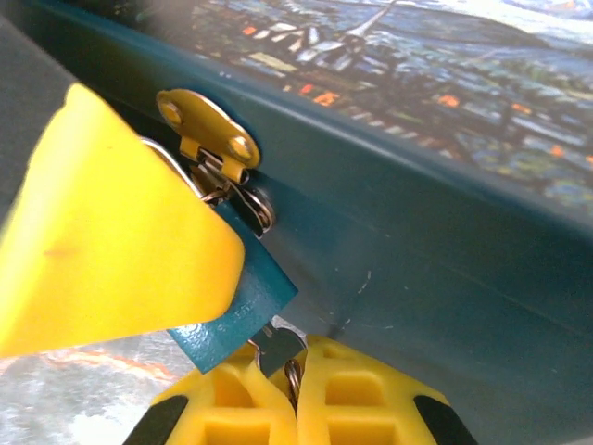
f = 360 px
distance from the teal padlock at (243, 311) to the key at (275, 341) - 0.7 inches
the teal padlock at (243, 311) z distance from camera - 2.8 inches
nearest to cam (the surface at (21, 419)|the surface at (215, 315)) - the surface at (215, 315)
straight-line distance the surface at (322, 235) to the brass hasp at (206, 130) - 1.2 inches
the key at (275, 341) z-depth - 3.4 inches
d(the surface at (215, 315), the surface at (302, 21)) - 2.2 inches
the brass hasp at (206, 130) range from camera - 2.5 inches
